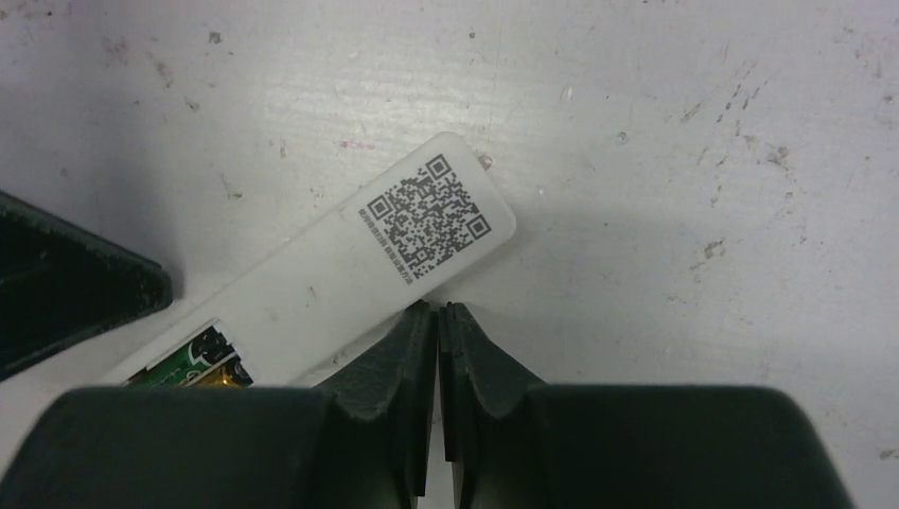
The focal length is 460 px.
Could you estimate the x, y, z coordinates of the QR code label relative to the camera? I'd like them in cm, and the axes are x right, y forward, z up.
(-0.6, 12.8, 0.9)
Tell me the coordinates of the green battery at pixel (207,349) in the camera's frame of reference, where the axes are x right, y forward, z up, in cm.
(-7.1, 13.6, -2.8)
